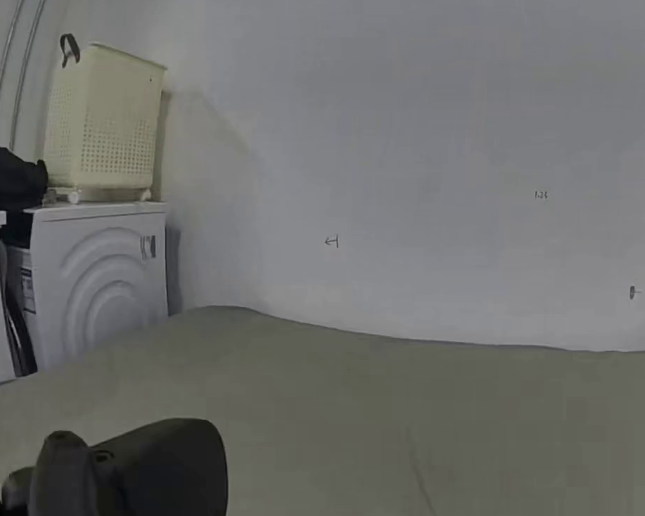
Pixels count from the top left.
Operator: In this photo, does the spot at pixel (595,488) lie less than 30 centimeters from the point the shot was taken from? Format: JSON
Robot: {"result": false}
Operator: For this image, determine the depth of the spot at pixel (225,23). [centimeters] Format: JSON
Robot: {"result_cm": 134.5}
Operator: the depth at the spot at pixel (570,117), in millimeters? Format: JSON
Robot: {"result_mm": 976}
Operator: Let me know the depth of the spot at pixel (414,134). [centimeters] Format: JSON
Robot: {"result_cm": 115.1}
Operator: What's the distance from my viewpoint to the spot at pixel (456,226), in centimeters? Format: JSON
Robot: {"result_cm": 114.0}
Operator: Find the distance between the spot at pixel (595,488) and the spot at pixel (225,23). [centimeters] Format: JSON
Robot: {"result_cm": 171.0}
